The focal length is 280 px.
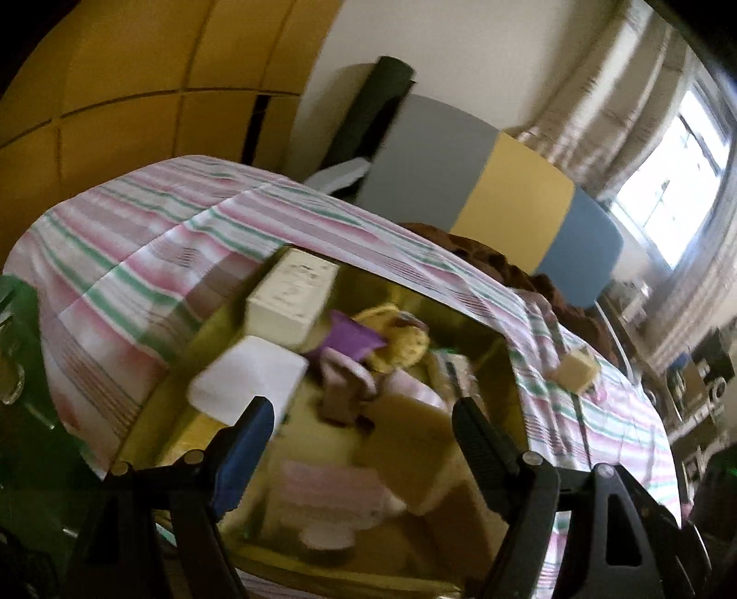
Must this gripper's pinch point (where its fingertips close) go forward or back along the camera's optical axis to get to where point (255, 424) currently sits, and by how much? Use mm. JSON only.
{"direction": "back", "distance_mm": 40}

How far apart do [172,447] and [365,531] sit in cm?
13.6

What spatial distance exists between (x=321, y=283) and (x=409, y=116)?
0.959m

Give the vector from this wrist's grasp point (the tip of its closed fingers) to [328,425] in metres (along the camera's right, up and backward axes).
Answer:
(-0.027, -0.049, -0.087)

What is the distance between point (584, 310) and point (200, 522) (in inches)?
55.17

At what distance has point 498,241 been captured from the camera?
3.144 ft

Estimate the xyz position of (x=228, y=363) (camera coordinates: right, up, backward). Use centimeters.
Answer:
(-9.4, -2.9, -18.2)

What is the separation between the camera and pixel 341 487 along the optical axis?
15.1cm

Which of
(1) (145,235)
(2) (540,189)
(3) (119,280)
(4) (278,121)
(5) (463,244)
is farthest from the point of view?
(4) (278,121)

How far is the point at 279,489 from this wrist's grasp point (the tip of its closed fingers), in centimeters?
8.0

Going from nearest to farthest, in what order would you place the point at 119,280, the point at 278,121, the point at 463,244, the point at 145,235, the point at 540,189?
the point at 119,280
the point at 145,235
the point at 463,244
the point at 540,189
the point at 278,121

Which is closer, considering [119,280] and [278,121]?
[119,280]

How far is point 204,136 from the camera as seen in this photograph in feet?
2.188

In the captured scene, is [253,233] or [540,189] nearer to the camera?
[253,233]

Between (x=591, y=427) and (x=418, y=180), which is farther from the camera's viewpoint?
(x=418, y=180)

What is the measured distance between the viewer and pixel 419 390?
0.220 meters

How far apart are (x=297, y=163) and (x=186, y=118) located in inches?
31.20

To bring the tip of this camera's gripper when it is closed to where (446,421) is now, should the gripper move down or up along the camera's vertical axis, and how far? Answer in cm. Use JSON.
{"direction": "down", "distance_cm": 2.4}

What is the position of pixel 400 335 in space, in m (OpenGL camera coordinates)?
(0.035, -0.013, -0.259)

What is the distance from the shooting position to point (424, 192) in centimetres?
94.8

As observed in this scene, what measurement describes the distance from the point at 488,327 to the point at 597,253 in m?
1.067

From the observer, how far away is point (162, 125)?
477 mm

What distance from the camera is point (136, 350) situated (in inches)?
7.37

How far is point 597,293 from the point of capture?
0.940 metres

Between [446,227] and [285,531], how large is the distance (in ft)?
3.419

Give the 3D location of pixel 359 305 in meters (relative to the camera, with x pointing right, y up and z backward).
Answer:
(-0.004, 0.018, -0.319)

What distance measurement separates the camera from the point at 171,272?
25.9 centimetres
